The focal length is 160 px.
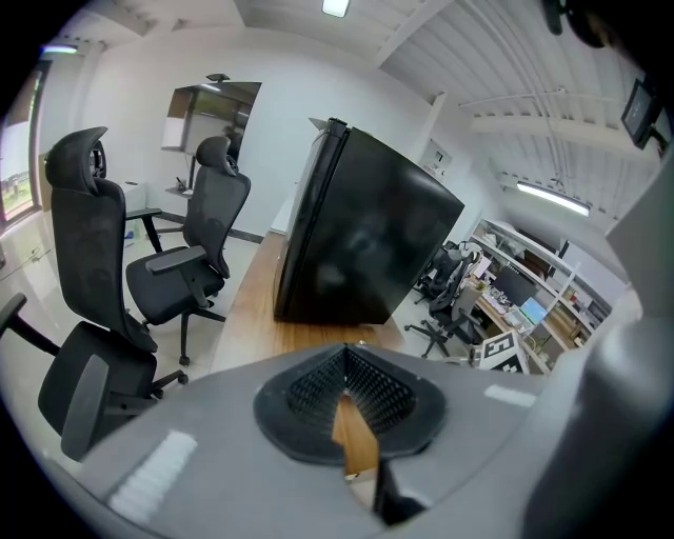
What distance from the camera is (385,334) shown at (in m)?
0.54

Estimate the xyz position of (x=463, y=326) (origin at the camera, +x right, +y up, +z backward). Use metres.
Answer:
(1.178, -0.570, -1.229)

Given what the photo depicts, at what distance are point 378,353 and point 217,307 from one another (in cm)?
139.5

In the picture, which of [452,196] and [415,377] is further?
[452,196]

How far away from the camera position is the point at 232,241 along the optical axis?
1.86 meters

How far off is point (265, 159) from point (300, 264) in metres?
1.86

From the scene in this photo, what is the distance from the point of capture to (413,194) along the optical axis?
295mm

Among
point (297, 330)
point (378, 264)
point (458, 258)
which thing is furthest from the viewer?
point (458, 258)

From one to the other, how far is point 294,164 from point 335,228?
179.2 centimetres

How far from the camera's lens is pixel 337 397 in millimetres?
95

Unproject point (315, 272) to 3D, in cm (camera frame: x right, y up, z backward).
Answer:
(-5.4, -1.2, -35.7)

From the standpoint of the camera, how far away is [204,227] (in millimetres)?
722

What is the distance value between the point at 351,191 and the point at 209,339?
120.3 centimetres

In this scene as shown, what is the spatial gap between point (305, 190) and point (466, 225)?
3315 mm

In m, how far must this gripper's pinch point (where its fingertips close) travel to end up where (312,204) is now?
0.24

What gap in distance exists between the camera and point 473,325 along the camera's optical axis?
1.33 m

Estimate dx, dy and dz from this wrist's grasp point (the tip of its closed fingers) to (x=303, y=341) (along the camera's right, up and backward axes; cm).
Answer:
(-10.4, -15.0, -29.4)

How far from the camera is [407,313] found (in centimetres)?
204.0

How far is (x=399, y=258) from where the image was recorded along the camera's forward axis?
384mm

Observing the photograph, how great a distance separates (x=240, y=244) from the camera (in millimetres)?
1881

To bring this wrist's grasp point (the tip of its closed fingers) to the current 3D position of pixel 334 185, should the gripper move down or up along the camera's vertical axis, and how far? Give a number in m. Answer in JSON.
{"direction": "up", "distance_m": 0.196}

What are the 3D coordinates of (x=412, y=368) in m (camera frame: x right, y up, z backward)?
(0.037, -0.052, -0.068)

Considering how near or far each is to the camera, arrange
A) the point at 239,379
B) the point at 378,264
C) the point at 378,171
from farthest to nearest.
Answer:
the point at 378,264, the point at 378,171, the point at 239,379

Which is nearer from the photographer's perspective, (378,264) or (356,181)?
(356,181)

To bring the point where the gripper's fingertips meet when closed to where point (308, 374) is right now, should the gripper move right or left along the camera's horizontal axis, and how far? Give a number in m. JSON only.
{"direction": "left", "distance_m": 0.024}

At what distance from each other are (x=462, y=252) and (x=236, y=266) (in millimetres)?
2307
